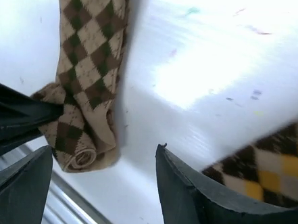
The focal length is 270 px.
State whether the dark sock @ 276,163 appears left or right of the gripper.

Right.

